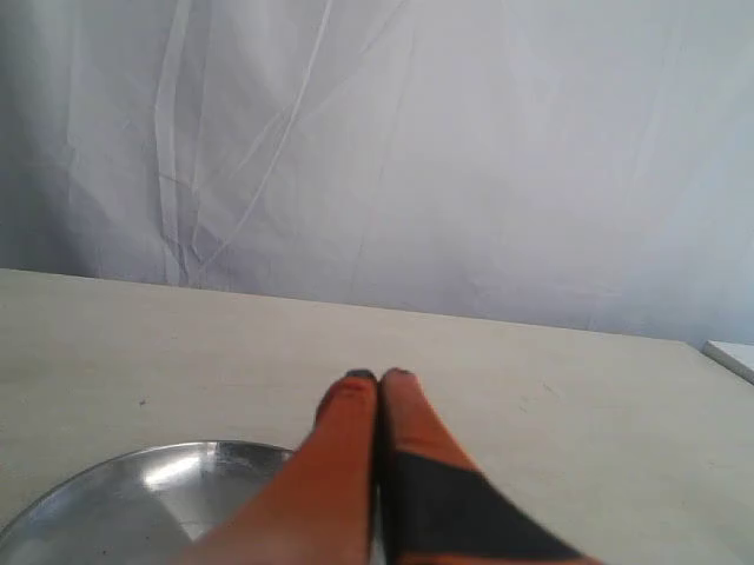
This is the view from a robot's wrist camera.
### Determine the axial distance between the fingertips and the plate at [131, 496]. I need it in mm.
Looks like 149 millimetres.

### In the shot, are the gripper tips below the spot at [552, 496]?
No.

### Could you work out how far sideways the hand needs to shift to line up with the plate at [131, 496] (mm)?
Something like 133 millimetres left.

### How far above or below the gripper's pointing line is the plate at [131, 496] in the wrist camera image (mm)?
A correction of 160 millimetres down.

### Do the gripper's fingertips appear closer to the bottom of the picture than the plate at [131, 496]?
No.

